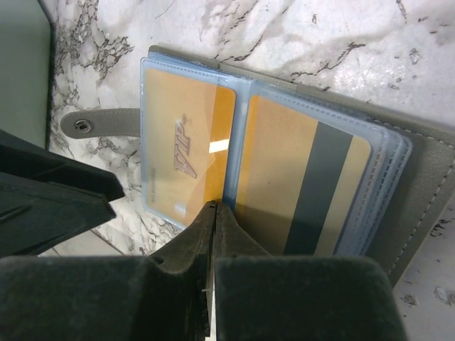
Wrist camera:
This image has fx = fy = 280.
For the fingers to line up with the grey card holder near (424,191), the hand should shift 66 mm right.
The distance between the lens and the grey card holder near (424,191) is 85 mm.
